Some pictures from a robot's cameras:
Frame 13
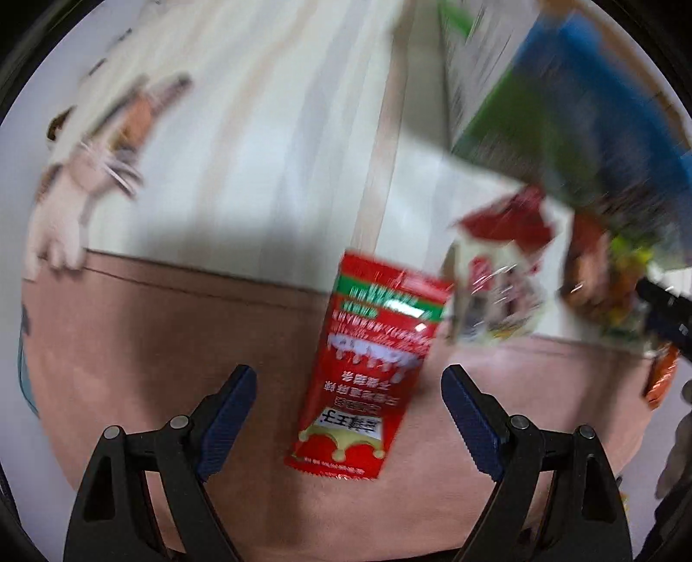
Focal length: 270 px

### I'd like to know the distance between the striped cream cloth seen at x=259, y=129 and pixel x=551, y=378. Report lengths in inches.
8.9

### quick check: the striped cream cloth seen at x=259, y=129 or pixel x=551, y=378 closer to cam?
striped cream cloth seen at x=259, y=129

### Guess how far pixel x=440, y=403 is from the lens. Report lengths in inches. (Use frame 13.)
5.1

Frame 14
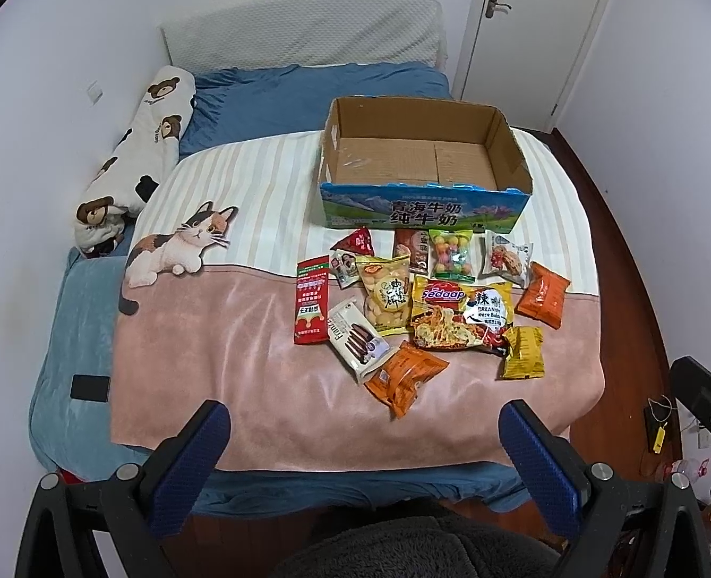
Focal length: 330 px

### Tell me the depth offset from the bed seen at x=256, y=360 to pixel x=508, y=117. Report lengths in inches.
56.1

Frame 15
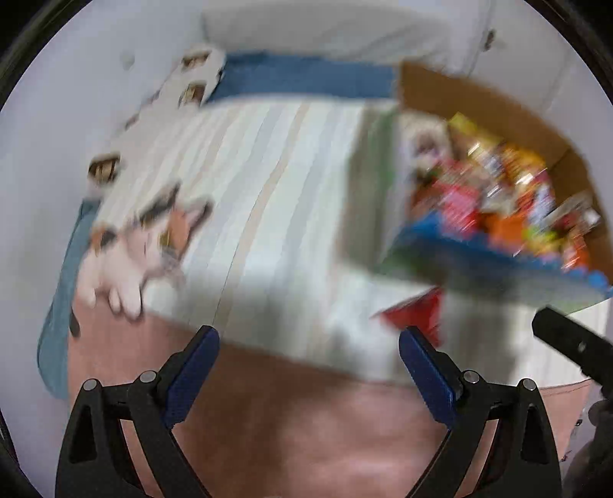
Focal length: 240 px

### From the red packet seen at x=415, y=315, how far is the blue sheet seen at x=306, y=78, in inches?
46.1

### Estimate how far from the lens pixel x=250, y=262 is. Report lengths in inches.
8.1

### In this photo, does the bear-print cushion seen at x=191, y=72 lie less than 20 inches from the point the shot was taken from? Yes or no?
no

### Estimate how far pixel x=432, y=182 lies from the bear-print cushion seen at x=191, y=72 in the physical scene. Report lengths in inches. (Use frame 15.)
47.9

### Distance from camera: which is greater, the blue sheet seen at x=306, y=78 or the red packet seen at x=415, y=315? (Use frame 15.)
blue sheet

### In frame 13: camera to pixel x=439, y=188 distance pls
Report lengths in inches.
5.0

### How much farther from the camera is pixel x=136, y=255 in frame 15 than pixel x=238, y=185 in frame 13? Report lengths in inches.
3.7

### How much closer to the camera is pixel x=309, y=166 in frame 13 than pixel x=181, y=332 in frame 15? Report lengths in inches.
2.6

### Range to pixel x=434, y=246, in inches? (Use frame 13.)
5.0

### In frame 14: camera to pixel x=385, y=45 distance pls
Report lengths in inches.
55.6

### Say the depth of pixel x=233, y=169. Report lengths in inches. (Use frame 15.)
9.8

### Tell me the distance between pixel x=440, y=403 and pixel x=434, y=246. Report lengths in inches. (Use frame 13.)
3.3

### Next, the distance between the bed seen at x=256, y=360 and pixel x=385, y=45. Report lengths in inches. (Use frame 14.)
68.4

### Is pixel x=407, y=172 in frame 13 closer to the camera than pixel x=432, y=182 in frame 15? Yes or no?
yes

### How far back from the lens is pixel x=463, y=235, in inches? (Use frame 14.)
20.7

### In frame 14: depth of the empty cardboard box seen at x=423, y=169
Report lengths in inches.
23.6

